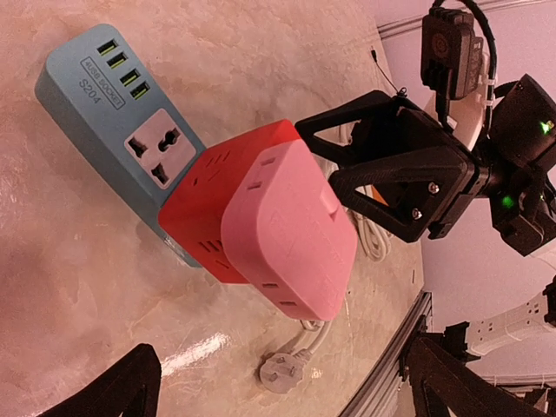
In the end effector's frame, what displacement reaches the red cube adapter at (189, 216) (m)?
left 0.039, up 0.028 and forward 0.052
